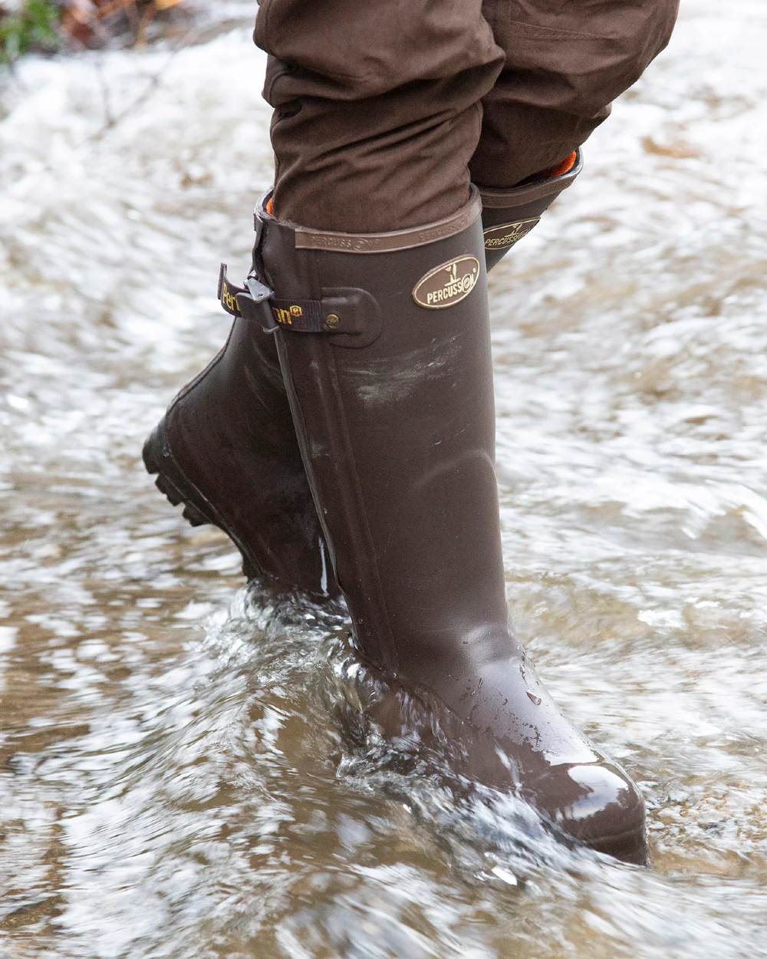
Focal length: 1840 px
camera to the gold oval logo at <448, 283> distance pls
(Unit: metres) 1.207
